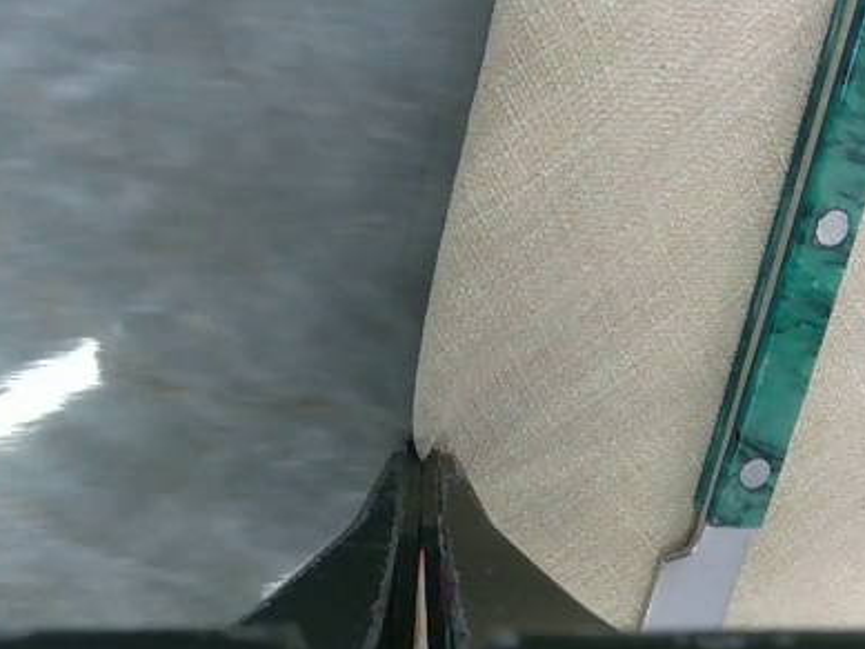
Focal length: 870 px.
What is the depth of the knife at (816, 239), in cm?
15.9
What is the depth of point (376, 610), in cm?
8.3
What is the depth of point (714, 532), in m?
0.168
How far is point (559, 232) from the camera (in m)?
0.142
